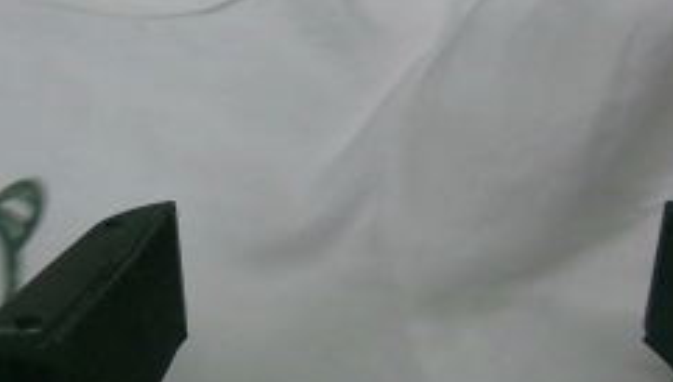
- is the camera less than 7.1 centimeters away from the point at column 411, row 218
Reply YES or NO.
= NO.
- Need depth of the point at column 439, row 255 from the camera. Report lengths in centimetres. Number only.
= 13.0
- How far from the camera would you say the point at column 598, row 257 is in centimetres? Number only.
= 12.5
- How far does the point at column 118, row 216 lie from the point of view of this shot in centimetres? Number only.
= 9.1
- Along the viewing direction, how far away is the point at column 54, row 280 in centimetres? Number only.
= 7.3
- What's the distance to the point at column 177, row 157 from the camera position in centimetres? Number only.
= 15.2
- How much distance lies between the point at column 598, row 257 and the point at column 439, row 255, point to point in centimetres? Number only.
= 3.3
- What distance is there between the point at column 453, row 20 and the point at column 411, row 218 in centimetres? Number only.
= 6.1
